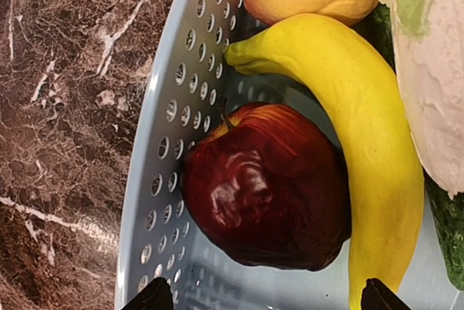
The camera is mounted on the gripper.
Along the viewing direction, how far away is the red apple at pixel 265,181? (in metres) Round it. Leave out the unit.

0.11

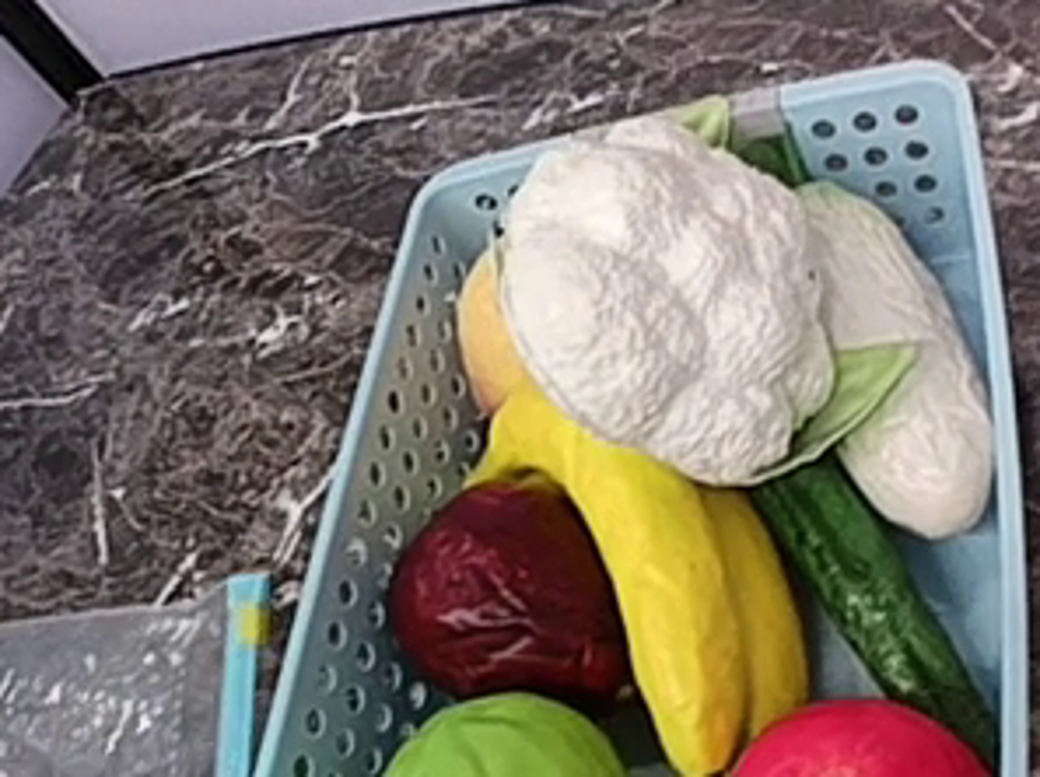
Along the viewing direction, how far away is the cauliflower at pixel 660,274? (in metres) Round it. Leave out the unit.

0.31

